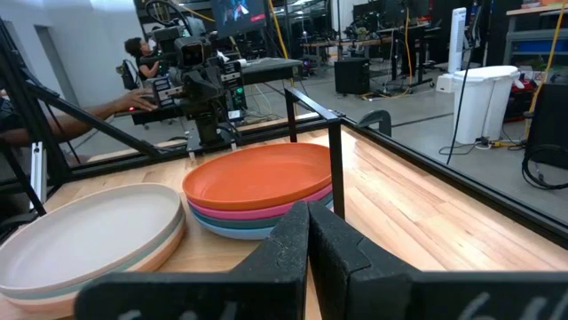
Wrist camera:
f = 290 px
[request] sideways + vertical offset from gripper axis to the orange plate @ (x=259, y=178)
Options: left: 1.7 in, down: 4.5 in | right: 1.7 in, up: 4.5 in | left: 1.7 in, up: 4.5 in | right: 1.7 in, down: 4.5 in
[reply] left: 1.7 in, down: 4.5 in
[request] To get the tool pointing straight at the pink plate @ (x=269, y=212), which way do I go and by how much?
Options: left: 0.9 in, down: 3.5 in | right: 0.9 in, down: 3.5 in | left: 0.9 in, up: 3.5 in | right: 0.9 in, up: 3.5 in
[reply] left: 0.9 in, down: 3.5 in
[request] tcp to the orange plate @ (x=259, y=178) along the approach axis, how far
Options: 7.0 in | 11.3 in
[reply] 11.3 in
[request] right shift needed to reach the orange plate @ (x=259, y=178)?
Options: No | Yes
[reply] No
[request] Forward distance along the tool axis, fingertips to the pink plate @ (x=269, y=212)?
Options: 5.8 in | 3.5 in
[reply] 5.8 in
